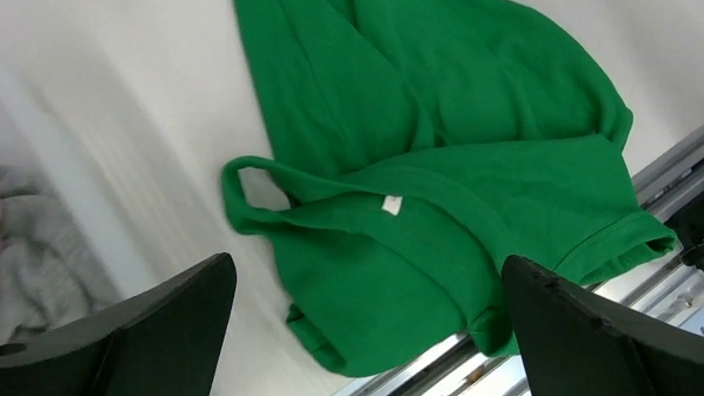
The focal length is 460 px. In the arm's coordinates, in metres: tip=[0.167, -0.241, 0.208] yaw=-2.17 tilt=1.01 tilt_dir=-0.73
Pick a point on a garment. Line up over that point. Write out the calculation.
Garment: pixel (449, 134)
Going straight down, the gripper lands at: (327, 269)
Error right in the image ≈ 0.093 m
Error up in the image ≈ 0.103 m
Image right, in the arm's axes = (cos(yaw), sin(yaw)) = (cos(-2.17), sin(-2.17)) = (-0.564, -0.826)
Image up, in the arm's axes = (-sin(yaw), cos(yaw)) = (0.826, -0.564)
Move = error right × image right + error up × image up = 0.093 × (-0.564, -0.826) + 0.103 × (0.826, -0.564) = (0.033, -0.135) m
New position = tip + move = (0.167, -0.241) + (0.033, -0.135) = (0.200, -0.376) m
Length of the move = √(0.033² + (-0.135)²) = 0.139 m
Lined up before moving (within 0.02 m)? 0.139 ≥ 0.02, so no
